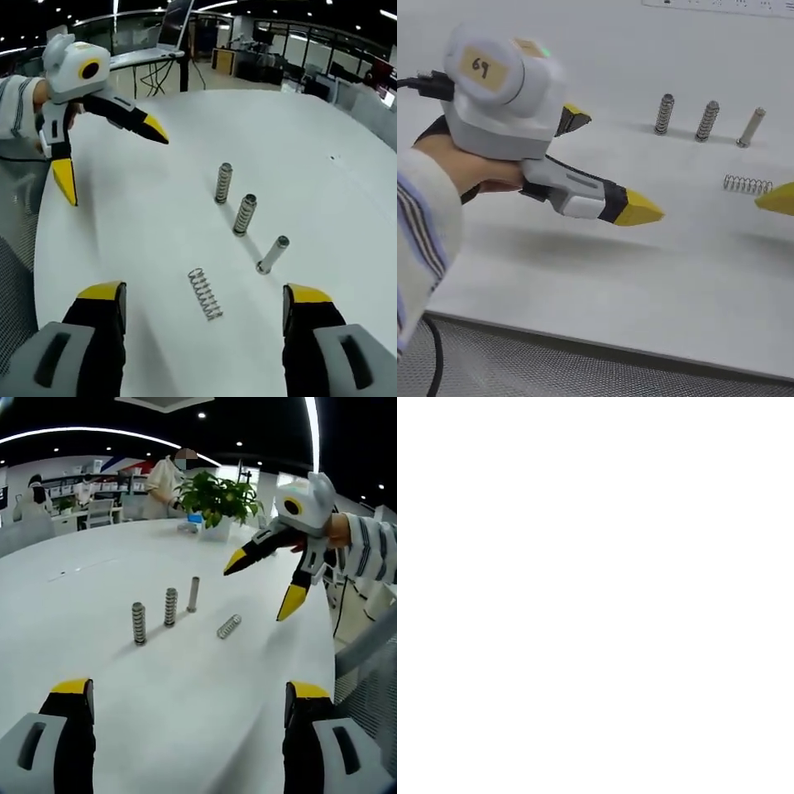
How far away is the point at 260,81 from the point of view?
3.884 m

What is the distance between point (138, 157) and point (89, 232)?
0.165 metres

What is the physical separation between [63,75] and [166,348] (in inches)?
11.34

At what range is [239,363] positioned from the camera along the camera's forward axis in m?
0.124

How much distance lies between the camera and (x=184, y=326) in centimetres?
15.0

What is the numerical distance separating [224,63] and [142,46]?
2398mm

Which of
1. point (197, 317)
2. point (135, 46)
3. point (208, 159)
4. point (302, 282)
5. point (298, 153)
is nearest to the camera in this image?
point (197, 317)

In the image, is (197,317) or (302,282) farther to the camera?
(302,282)

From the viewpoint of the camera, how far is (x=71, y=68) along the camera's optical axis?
13.6cm

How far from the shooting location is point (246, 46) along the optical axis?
3.667 m

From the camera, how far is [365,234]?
22.7 cm

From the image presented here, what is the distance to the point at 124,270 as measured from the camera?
7.33 inches

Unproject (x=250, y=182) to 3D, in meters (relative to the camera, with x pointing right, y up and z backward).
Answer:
(0.080, 0.025, -0.291)

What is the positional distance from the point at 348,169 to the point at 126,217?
18.16 inches

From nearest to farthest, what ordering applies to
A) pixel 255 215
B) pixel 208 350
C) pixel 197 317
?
pixel 208 350, pixel 197 317, pixel 255 215

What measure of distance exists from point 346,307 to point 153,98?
699 millimetres

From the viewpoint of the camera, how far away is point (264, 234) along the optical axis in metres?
0.227

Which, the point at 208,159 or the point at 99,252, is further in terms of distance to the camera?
the point at 208,159

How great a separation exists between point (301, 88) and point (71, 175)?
487.1 cm

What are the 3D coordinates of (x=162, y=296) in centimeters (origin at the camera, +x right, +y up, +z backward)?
(-3.6, -9.6, -17.0)

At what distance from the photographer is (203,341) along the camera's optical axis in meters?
0.141

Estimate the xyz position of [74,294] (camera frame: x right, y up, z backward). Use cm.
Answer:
(-13.4, -10.2, -15.9)
